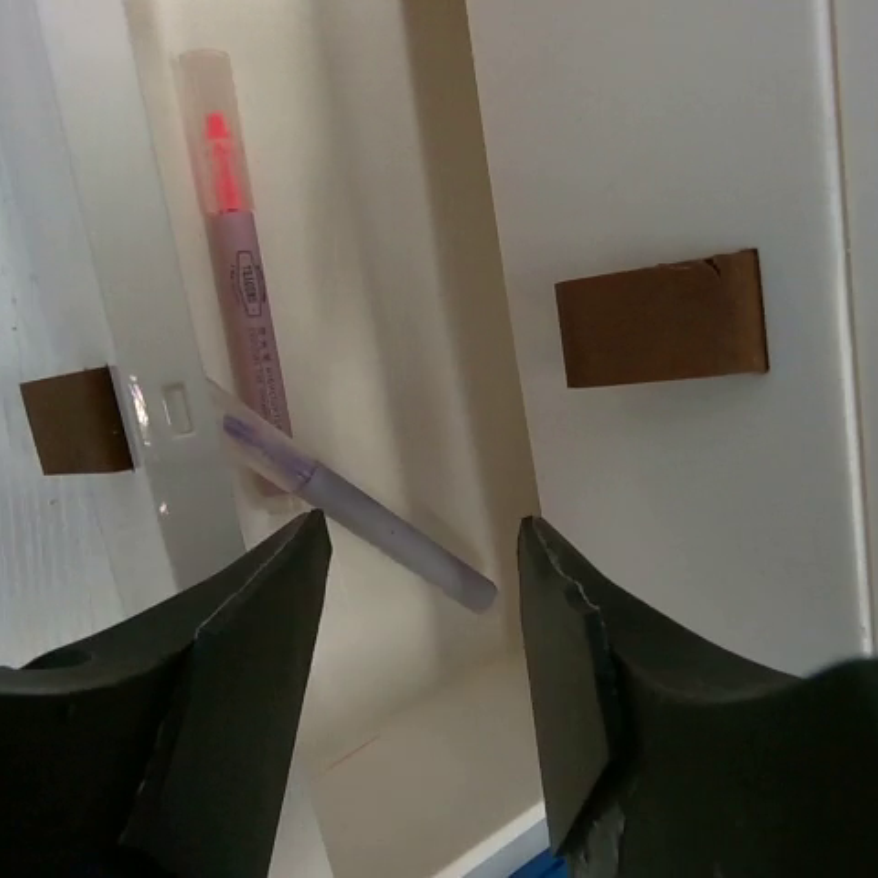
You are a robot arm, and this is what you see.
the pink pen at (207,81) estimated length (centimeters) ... 10.2
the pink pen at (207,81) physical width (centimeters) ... 1.2
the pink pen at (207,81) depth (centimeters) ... 19.7
